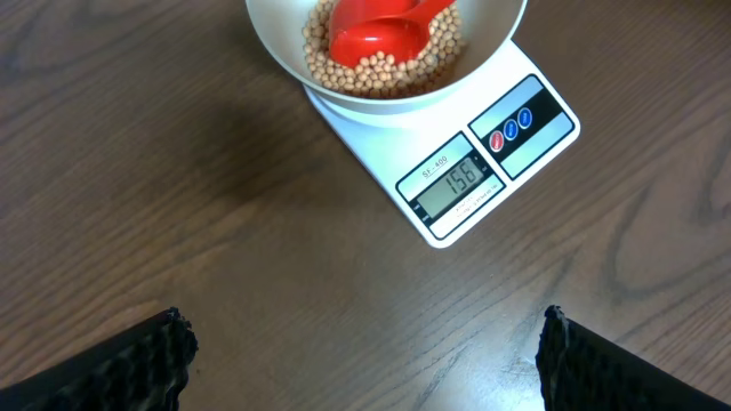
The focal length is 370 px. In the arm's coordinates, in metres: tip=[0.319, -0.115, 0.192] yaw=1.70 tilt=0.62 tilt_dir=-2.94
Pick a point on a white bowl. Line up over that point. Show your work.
White bowl: at (288, 17)
Spot straight below the gripper: (378, 288)
Gap right in the picture ~ -0.065 m
Gap up in the picture ~ 0.191 m
Picture right, in the arm's axes = (cos(yaw), sin(yaw)) = (cos(1.70), sin(1.70)) = (-0.129, 0.992)
Picture up, in the arm's axes = (-sin(yaw), cos(yaw)) = (-0.992, -0.129)
Move = gap right * picture right + gap up * picture up = -0.065 * (-0.129, 0.992) + 0.191 * (-0.992, -0.129) = (-0.181, -0.089) m
New position = tip + move = (0.319, -0.115) + (-0.181, -0.089) = (0.138, -0.204) m
Length of the move = sqrt((-0.181)**2 + (-0.089)**2) = 0.202 m
Lined up before the move (within 0.02 m)? 0.202 >= 0.02, so no
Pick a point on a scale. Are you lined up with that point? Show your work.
Scale: at (450, 154)
Spot straight below the gripper: (378, 288)
Gap right in the picture ~ 0.055 m
Gap up in the picture ~ 0.103 m
Picture right, in the arm's axes = (cos(yaw), sin(yaw)) = (cos(1.70), sin(1.70)) = (-0.129, 0.992)
Picture up, in the arm's axes = (-sin(yaw), cos(yaw)) = (-0.992, -0.129)
Move = gap right * picture right + gap up * picture up = 0.055 * (-0.129, 0.992) + 0.103 * (-0.992, -0.129) = (-0.109, 0.041) m
New position = tip + move = (0.319, -0.115) + (-0.109, 0.041) = (0.210, -0.074) m
Length of the move = sqrt((-0.109)**2 + 0.041**2) = 0.116 m
Lined up (within 0.02 m)? 0.116 >= 0.02, so no
